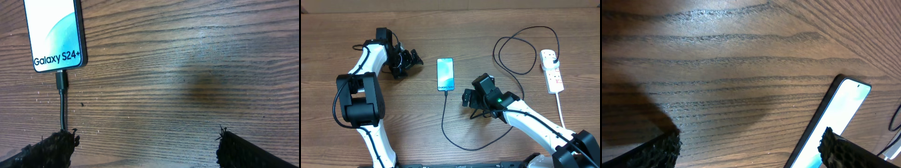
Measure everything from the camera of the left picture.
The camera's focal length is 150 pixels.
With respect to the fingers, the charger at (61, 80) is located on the left.
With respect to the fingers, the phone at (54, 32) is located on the left.
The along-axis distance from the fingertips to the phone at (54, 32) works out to 11 cm.
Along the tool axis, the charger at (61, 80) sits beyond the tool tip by 9 cm.
